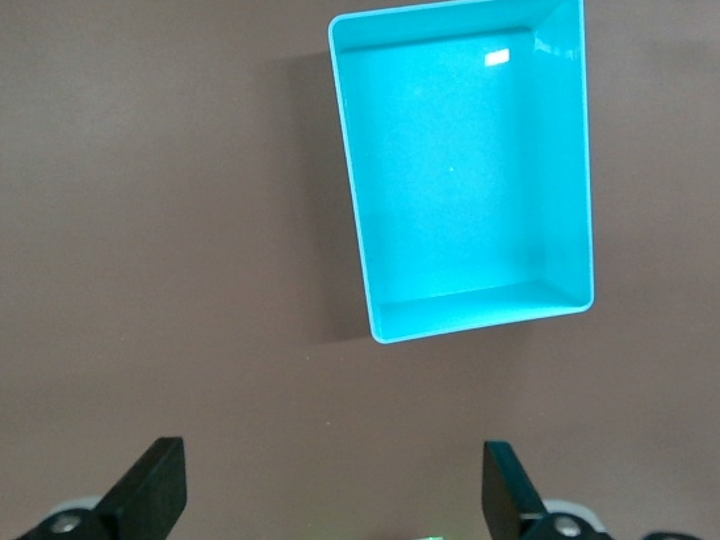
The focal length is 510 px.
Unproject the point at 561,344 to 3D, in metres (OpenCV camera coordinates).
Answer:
(0.262, 0.097, 0.653)

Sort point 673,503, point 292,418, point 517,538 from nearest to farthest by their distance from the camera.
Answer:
point 517,538 < point 292,418 < point 673,503

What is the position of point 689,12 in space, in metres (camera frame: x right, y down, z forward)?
(0.380, -0.297, 0.570)

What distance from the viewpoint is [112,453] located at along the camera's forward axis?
0.652 m

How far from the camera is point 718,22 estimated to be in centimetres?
57.4

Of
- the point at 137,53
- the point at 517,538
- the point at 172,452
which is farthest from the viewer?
the point at 137,53

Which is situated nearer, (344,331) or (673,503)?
(344,331)

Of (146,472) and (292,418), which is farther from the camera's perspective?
(292,418)

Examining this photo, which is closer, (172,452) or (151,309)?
(172,452)

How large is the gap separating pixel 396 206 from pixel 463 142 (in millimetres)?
108

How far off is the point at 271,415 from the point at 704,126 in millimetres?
644

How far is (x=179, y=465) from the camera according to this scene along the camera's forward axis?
0.482 ft

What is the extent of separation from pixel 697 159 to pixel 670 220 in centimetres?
7.8

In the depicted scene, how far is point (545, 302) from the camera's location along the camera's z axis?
551 mm

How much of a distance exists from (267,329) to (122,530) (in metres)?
0.514

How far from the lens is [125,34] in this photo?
0.544 m

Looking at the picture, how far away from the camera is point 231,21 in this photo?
21.53 inches

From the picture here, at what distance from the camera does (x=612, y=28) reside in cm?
56.9

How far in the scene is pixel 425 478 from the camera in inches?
27.02

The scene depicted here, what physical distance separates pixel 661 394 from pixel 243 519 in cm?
59.1

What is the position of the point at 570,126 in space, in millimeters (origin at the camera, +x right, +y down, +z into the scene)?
(219, -149, 519)

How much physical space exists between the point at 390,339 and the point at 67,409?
1.386ft

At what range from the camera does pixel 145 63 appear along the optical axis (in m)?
0.552
